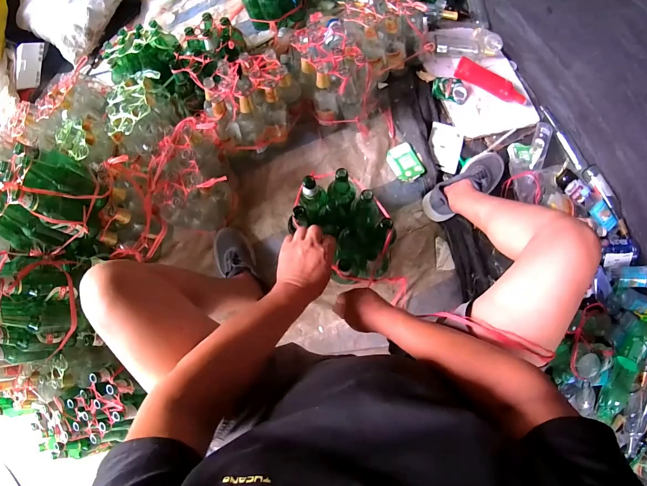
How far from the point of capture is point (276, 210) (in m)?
0.922

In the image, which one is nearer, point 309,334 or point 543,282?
point 543,282

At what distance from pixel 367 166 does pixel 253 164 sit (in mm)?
327

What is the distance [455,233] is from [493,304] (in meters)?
0.459

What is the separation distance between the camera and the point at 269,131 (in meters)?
0.903

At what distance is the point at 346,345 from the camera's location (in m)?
0.860

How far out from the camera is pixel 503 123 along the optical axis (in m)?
0.923

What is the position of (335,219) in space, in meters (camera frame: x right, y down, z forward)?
(0.026, -0.052, 0.761)

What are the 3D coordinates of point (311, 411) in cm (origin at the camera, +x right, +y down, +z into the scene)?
(-1.1, 15.4, 28.7)

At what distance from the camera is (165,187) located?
0.719 metres

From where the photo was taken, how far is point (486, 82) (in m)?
0.900

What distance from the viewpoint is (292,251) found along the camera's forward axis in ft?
1.829

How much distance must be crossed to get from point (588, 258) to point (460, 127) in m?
0.658

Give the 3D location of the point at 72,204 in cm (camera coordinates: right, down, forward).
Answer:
(-54.8, -9.3, 59.5)

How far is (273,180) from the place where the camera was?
3.107 ft

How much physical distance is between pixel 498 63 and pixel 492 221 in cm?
68.8

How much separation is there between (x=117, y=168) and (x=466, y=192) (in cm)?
89.8

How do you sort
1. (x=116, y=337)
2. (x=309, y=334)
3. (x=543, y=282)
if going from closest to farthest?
(x=116, y=337), (x=543, y=282), (x=309, y=334)

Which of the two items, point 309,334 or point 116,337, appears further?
point 309,334

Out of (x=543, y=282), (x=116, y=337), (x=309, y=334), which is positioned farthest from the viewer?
(x=309, y=334)

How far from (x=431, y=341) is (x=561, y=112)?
3.067 feet

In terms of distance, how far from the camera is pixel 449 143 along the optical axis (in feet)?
3.065
